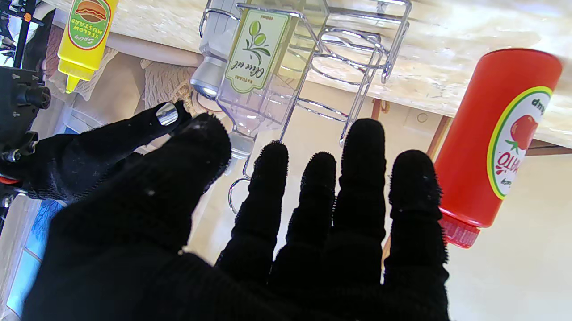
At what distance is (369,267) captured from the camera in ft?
0.32

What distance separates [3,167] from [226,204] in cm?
35.3

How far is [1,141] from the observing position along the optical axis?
6.88 inches

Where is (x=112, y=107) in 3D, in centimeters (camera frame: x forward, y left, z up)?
(66.4, 46.8, 15.6)

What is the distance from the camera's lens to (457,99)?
27.1 cm

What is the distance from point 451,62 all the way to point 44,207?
1.03m

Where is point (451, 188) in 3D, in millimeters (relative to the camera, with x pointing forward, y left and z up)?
(165, -114, -16)

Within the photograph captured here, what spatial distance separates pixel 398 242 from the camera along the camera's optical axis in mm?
104

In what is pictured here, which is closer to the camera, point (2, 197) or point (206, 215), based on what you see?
point (2, 197)

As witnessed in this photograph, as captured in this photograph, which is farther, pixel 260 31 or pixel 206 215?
pixel 206 215

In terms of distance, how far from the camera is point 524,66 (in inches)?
5.94

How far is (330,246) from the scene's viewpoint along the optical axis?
0.10 m

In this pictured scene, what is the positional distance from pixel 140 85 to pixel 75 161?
53.8 centimetres

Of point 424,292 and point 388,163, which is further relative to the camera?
point 388,163

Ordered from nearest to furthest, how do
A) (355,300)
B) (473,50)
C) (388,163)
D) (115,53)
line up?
(355,300) → (473,50) → (388,163) → (115,53)

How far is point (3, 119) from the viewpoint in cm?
17.5

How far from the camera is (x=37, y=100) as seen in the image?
0.19 meters

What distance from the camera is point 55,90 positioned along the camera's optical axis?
0.78 m

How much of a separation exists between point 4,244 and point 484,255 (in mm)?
1290

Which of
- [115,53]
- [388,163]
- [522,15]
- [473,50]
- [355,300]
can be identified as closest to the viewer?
[355,300]

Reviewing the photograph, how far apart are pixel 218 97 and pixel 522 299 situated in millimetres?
423

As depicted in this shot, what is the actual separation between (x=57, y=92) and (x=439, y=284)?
3.543ft

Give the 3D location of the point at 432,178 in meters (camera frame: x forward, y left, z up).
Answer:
(0.101, -0.062, -0.006)
